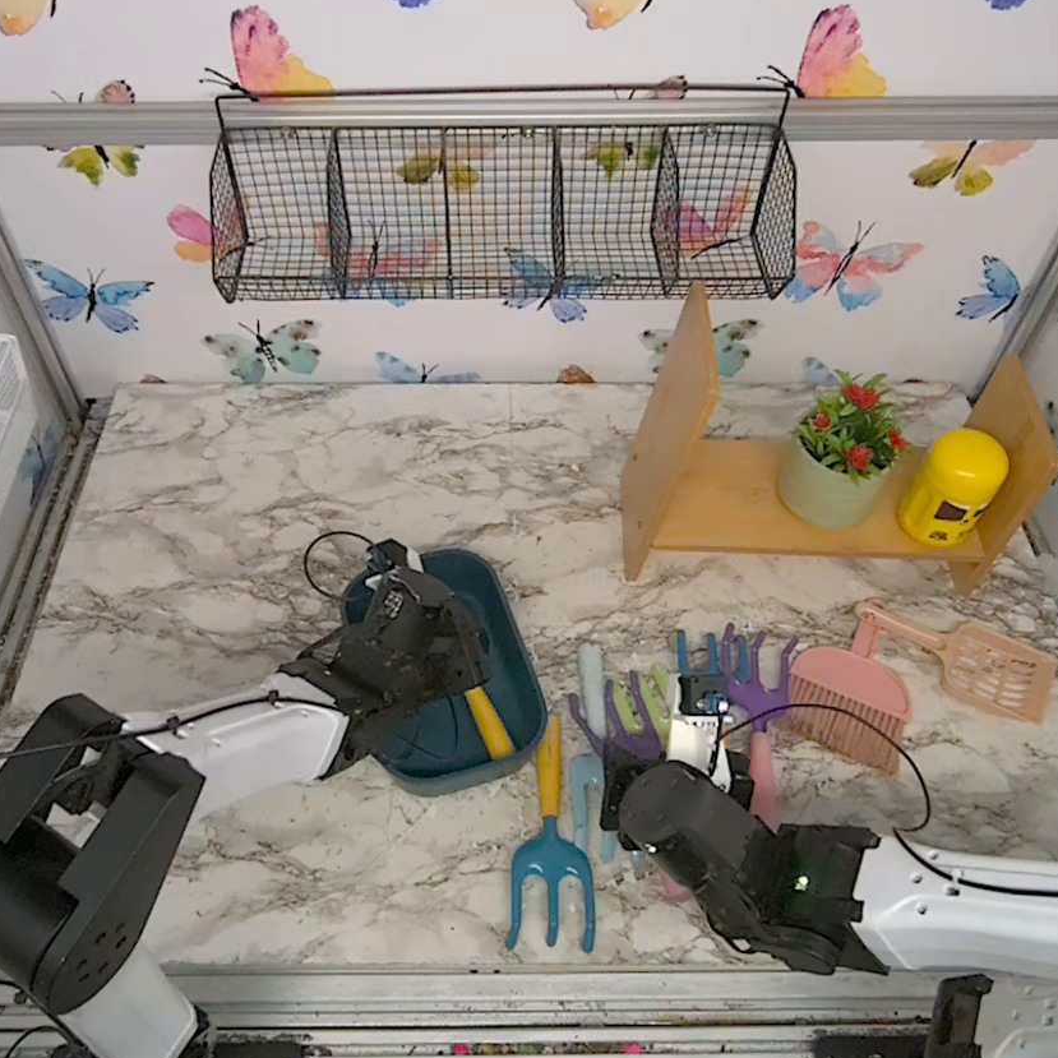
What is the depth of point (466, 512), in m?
1.124
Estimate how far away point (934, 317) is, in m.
1.176
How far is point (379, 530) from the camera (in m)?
1.102
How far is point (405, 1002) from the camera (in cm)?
82.2
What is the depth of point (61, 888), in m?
0.457
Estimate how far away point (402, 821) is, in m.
0.894
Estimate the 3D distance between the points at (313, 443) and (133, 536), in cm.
23.8
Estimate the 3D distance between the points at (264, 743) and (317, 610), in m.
0.464
